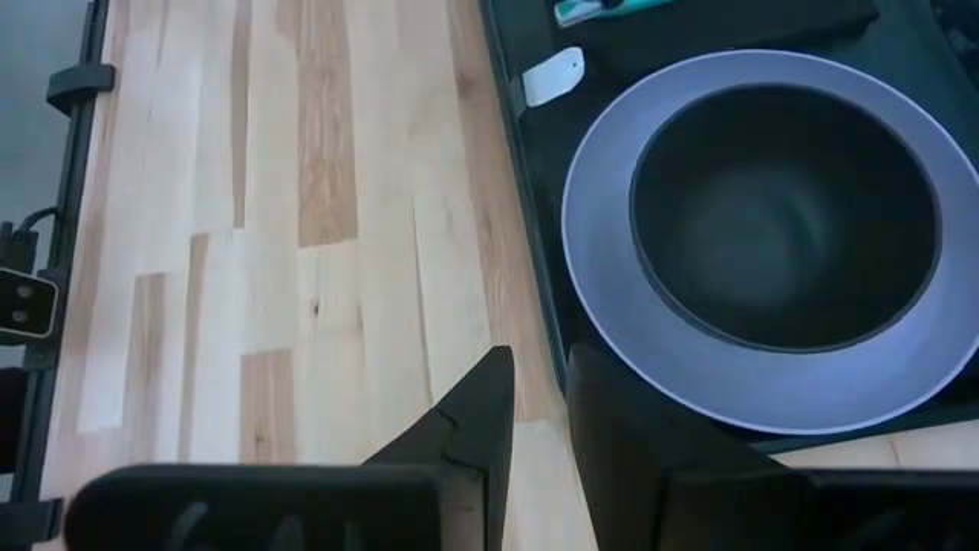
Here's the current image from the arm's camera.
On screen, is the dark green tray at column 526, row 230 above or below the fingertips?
above
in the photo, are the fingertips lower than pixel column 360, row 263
yep
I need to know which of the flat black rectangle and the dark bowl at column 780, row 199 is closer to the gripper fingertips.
the dark bowl
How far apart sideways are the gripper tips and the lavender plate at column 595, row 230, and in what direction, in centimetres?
right 5.9 cm
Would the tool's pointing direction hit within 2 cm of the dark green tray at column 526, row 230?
nope
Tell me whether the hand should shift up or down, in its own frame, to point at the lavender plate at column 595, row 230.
down
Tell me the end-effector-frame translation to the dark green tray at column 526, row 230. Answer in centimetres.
right 1.3 cm, down 3.3 cm and forward 23.4 cm
